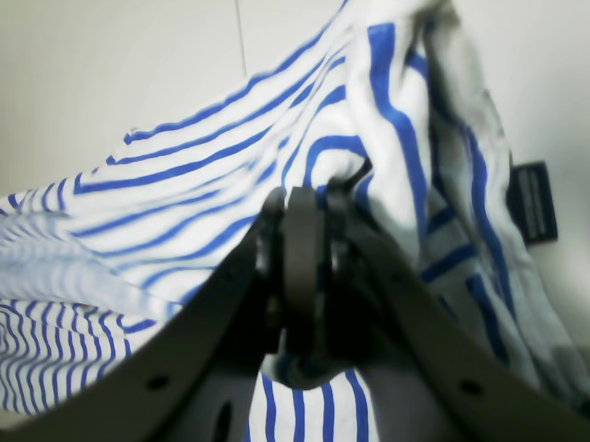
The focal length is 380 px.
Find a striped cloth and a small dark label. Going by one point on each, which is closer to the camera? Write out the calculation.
Striped cloth: at (161, 205), depth ≈ 23.6 cm
Small dark label: at (528, 196), depth ≈ 16.0 cm
Compare the depths: 16.0 < 23.6
Answer: small dark label
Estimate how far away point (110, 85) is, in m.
0.290
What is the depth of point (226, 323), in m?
0.070
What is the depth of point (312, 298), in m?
0.090
